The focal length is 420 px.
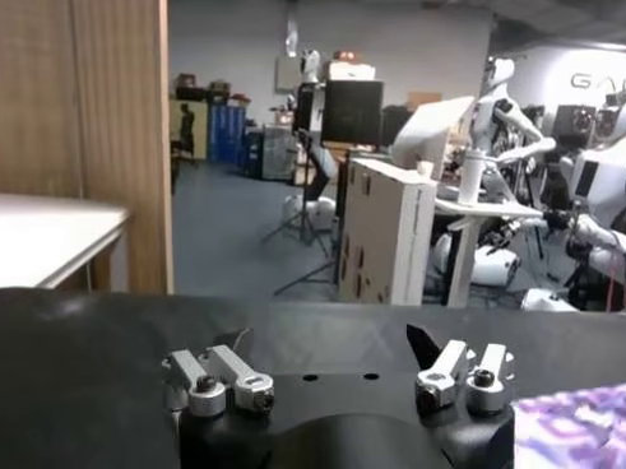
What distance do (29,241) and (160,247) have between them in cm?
32.5

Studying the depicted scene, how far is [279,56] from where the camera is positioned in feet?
21.925

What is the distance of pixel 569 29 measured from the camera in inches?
247.60

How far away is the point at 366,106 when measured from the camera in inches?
84.32

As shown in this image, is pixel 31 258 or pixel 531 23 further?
pixel 531 23

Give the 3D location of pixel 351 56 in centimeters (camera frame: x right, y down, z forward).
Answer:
(60.4, -280.3, 660.0)

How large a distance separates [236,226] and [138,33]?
2.935 m

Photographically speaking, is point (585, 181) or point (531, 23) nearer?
point (585, 181)

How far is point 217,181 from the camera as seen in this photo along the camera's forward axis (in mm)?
5919

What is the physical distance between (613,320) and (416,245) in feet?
2.379

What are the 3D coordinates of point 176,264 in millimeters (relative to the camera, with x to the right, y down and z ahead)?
(-933, 205, 2864)

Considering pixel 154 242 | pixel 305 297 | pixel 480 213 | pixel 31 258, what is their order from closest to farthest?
pixel 31 258 → pixel 154 242 → pixel 480 213 → pixel 305 297

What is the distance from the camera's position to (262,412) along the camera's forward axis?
0.499 ft

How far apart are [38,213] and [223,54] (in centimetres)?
641.1

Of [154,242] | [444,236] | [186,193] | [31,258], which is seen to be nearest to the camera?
[31,258]

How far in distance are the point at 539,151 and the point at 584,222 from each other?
1110mm

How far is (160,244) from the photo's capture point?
1083 mm

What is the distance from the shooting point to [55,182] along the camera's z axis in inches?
51.90

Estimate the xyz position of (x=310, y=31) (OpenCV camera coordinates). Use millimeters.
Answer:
(-40, -3180, 6546)

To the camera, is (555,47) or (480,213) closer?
(480,213)

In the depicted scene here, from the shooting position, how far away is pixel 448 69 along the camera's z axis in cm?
668.2

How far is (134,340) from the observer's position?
482 mm

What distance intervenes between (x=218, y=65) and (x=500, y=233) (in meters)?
5.827
